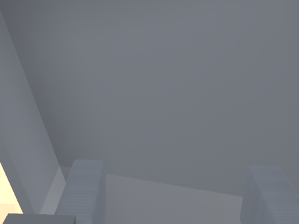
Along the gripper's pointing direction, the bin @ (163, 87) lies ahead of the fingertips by 11.0 centimetres.
